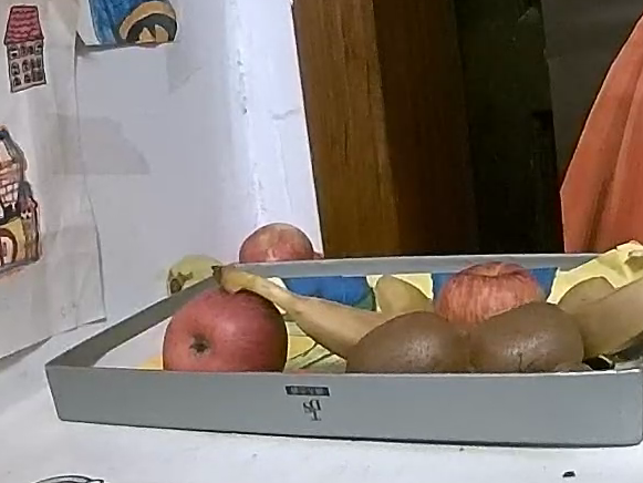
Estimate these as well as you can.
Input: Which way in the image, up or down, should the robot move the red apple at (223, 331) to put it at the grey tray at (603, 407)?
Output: down
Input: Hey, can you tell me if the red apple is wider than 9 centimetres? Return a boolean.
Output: false
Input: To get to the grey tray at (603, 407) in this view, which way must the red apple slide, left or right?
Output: right
